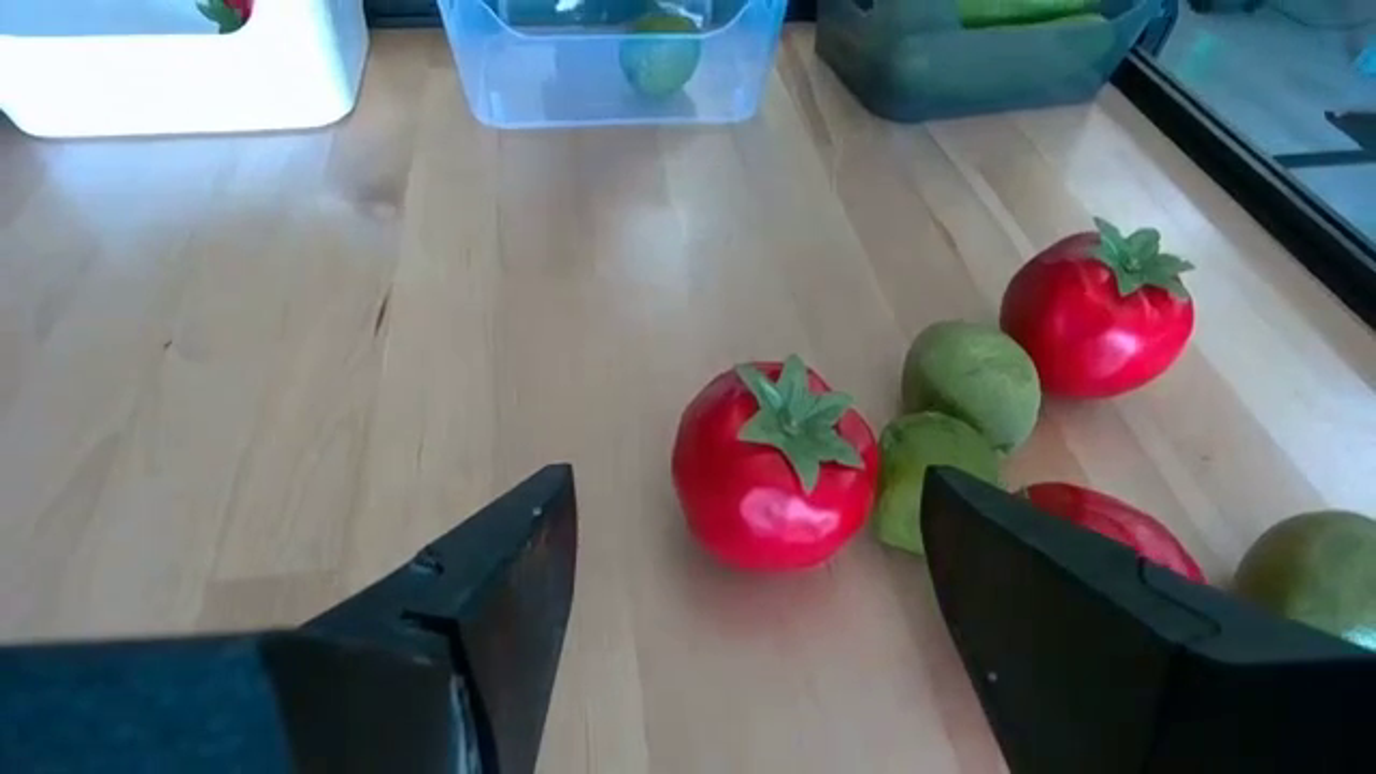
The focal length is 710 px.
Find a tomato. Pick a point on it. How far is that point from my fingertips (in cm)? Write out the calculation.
Where the fingertips would meet: pixel (756, 508), depth ≈ 10.9 cm
Tomato: pixel (777, 452), depth ≈ 20.9 cm
Ahead = object depth - fingertip depth = 20.9 - 10.9 = 10.0 cm
Right of the fingertips ≈ 1.6 cm
Down from the fingertips ≈ 0.0 cm
Straight-line distance = √(ahead² + right² + down²) = √(10.0² + 1.6² + 0.0²) = 10.1 cm
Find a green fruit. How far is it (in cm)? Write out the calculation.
Position in the image: (925, 439)
Edge pixels: (874, 516), (971, 427)
Size in the image = √((971 - 874)² + (516 - 427)²) = 132 px
Physical size ≈ 4.7 cm
Depth = focal length × physical size / size in the image = 710 × 4.7 / 132 = 25.3 cm
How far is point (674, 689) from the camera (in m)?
0.222
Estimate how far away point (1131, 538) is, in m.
0.197
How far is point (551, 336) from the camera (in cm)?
31.4
